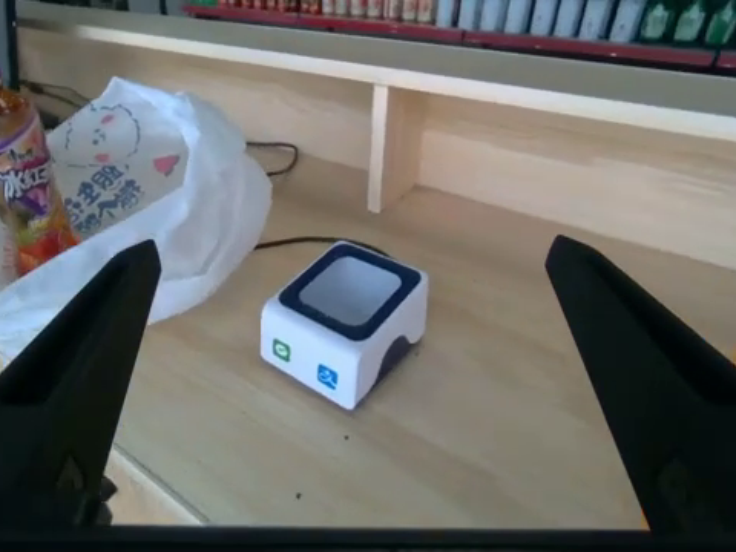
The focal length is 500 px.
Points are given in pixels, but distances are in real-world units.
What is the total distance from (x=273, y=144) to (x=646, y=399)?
0.73 m

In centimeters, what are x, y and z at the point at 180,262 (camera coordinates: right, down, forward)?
(-13.8, -1.0, 35.7)

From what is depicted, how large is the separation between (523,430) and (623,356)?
276 mm

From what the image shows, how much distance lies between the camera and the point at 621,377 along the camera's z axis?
101 mm

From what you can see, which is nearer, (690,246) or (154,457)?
(154,457)

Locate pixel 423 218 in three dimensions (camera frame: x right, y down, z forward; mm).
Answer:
(62, -66, 584)

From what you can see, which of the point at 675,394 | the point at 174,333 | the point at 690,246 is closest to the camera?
the point at 675,394

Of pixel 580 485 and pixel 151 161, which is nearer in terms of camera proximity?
pixel 580 485

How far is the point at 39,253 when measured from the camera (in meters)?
0.45

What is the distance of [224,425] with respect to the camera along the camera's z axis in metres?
0.35

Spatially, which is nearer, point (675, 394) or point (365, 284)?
point (675, 394)

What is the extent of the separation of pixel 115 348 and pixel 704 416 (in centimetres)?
10.0

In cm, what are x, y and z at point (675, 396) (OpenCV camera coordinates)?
(5.0, 2.0, 8.7)

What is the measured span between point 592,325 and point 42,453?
104 mm

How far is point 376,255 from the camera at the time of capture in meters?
0.39

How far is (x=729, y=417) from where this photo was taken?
7.8cm

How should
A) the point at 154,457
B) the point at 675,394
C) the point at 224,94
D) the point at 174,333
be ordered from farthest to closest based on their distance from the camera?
the point at 224,94 > the point at 174,333 > the point at 154,457 > the point at 675,394

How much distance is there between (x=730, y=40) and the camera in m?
1.56

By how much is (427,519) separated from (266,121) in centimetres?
62.0

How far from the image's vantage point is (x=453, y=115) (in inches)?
22.90

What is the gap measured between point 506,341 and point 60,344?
0.38m

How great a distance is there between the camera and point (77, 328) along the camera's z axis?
0.09 meters

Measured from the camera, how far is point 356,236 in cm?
55.8
